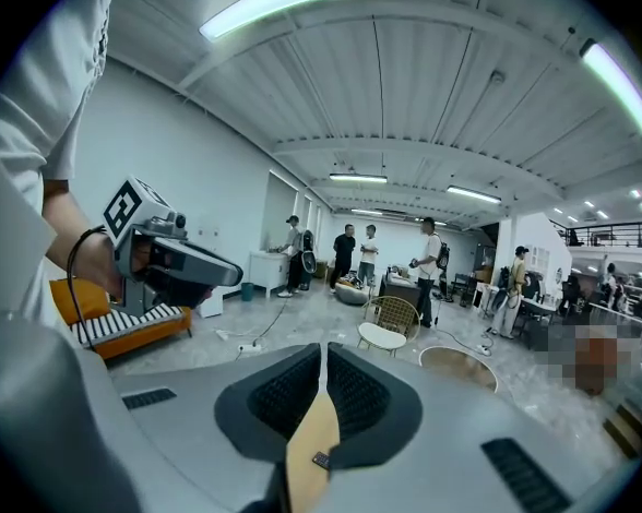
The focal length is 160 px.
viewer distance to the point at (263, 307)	2.5 m
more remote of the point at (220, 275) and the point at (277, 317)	The point at (277, 317)
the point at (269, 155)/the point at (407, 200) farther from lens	The point at (407, 200)
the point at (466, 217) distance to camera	4.2 m
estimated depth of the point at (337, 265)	3.9 m
